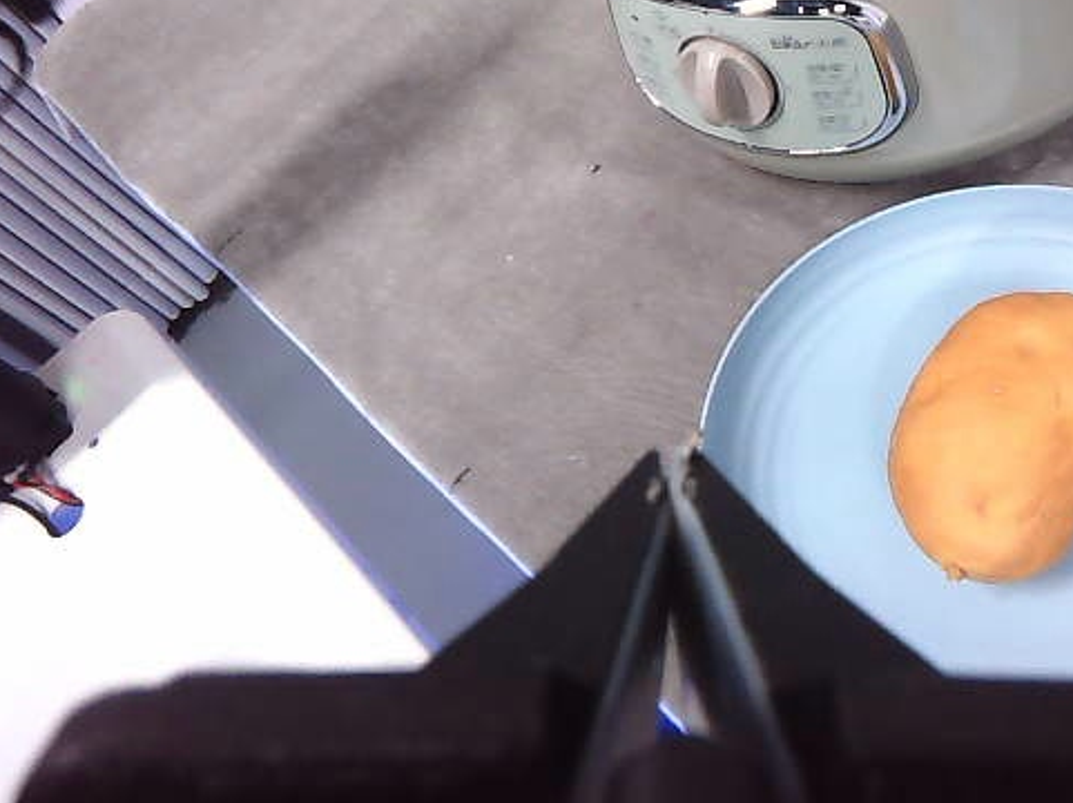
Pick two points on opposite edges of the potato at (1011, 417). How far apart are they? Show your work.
Real size: about 9.1 cm
Edge pixels: (958, 576), (1053, 293)
Size in the image = sqrt((1053 - 958)^2 + (576 - 293)^2) = 299 px
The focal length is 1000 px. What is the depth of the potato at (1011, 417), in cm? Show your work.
Depth = focal length * real size / size in the image = 1000 * 9.1 / 299 = 30.4 cm
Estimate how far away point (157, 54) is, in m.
0.66
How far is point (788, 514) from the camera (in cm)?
35.3
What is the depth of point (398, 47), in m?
0.58
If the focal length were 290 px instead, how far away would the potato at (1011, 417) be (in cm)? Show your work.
Depth = focal length * real size / size in the image = 290 * 9.1 / 299 = 8.8 cm
